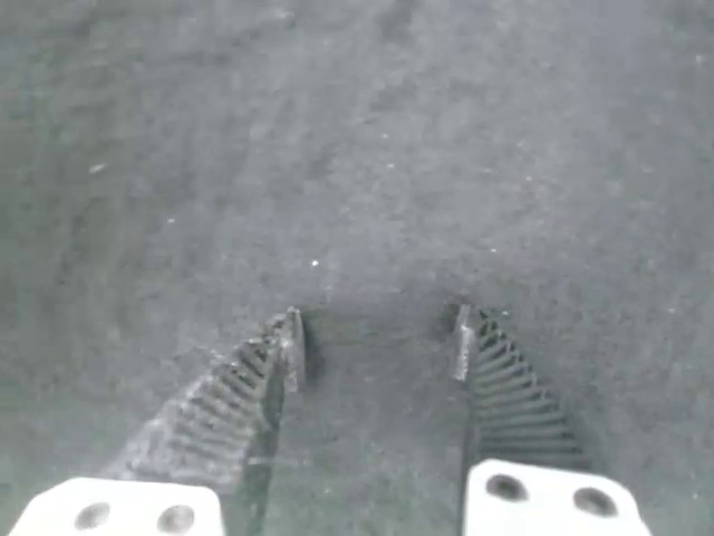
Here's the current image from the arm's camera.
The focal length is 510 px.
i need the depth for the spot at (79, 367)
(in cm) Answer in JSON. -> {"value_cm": 12.4}
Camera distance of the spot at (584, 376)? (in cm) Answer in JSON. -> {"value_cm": 12.2}
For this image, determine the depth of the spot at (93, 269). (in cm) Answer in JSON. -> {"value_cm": 11.8}
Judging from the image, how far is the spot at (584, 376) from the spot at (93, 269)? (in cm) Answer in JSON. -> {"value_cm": 11.9}
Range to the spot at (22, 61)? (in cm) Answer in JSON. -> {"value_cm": 10.8}
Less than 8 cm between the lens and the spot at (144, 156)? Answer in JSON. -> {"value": false}
